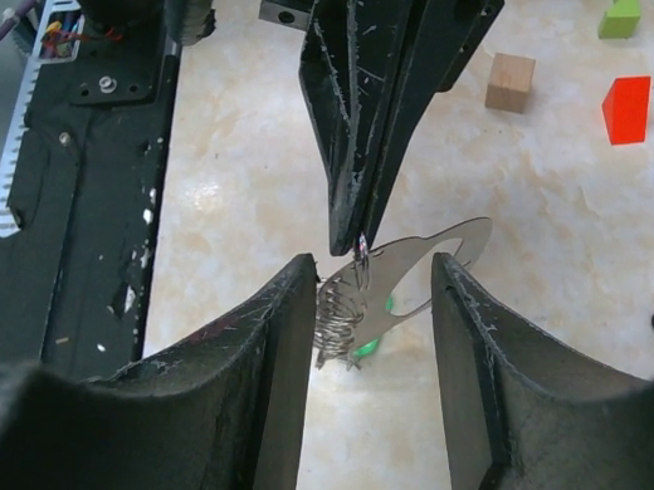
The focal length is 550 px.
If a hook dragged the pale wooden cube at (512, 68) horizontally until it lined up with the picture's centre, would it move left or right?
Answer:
Left.
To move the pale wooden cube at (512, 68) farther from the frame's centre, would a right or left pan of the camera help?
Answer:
Left.
